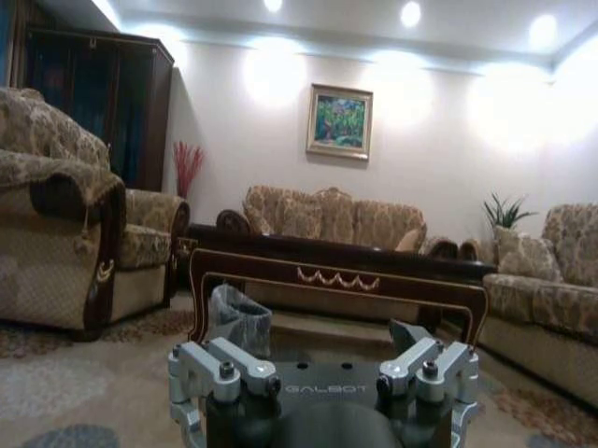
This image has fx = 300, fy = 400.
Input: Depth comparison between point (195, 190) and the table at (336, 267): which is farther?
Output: Of point (195, 190) and the table at (336, 267), the more distant from the viewpoint is point (195, 190).
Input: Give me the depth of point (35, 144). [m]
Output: Measured from the camera, point (35, 144) is 1.75 metres away.
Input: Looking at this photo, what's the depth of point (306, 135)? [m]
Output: The camera is separated from point (306, 135) by 3.76 metres.
